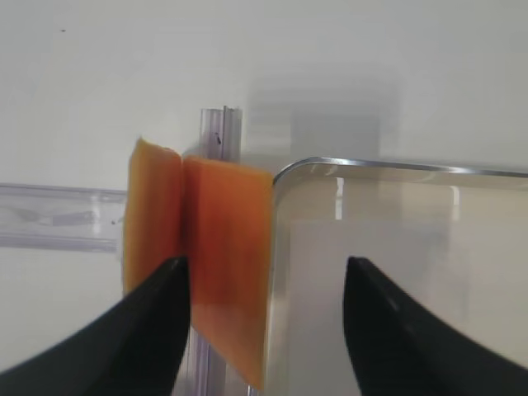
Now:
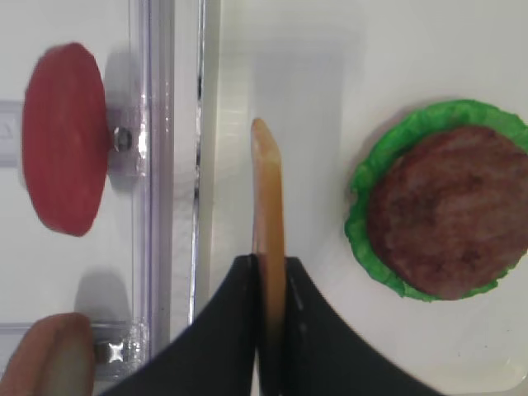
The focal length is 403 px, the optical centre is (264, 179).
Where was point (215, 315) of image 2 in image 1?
on the gripper
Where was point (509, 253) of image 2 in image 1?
out of view
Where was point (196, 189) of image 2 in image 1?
out of view
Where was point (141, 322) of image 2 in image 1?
out of view
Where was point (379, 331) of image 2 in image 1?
out of view
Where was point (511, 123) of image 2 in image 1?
out of view
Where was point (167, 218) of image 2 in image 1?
out of view
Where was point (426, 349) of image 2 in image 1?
out of view
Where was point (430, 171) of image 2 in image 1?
out of view
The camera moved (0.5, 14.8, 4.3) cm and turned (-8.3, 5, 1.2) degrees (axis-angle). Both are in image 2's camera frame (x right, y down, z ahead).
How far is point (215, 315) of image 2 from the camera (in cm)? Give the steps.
In image 1: it moves with the camera, so can't triangulate
Depth: about 8.4 cm
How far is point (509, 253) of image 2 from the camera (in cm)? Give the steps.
In image 1: out of view, so can't triangulate
Depth: about 20.7 cm
